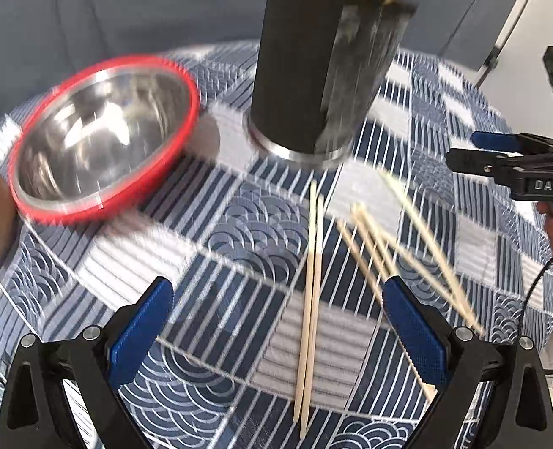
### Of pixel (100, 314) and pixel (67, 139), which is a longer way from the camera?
Pixel (67, 139)

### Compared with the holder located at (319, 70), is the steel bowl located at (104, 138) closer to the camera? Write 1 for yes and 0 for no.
0

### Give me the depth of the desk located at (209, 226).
8.1 inches

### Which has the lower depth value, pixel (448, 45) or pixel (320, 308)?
Pixel (320, 308)

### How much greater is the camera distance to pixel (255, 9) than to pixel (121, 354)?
8.5 inches

